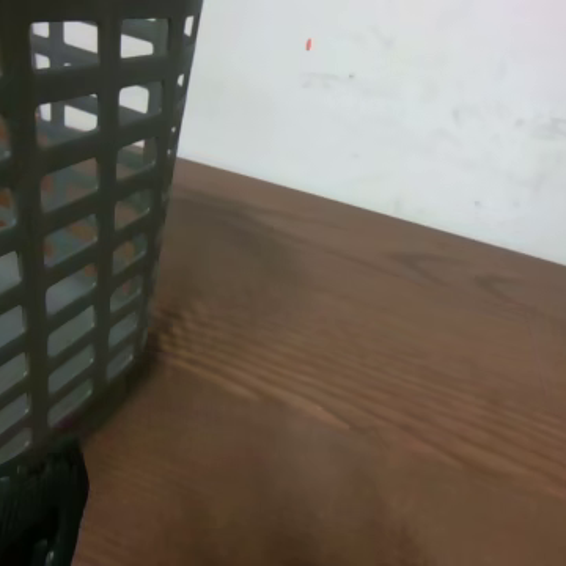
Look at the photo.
the grey plastic lattice basket near <3, 101> L-R distance from jaws ... Left 9 cm.
forward gap from fingertips along the approach axis to the grey plastic lattice basket near <3, 101> ... 7 cm.
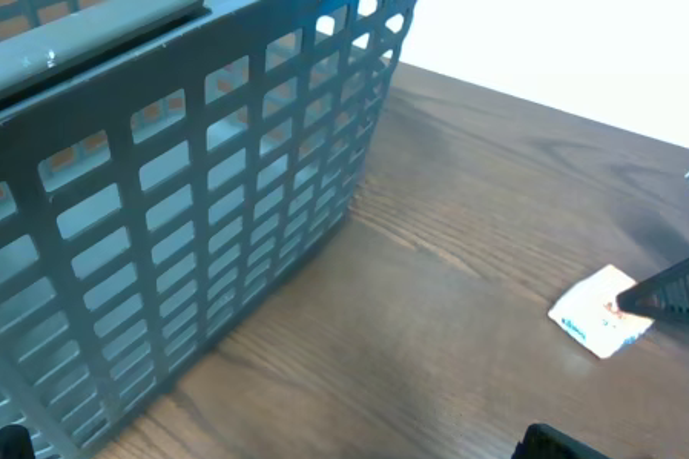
the grey plastic lattice basket near <57, 201> L-R distance from jaws ... Left 7 cm.
forward gap from fingertips along the approach axis to the grey plastic lattice basket near <57, 201> ... 9 cm.
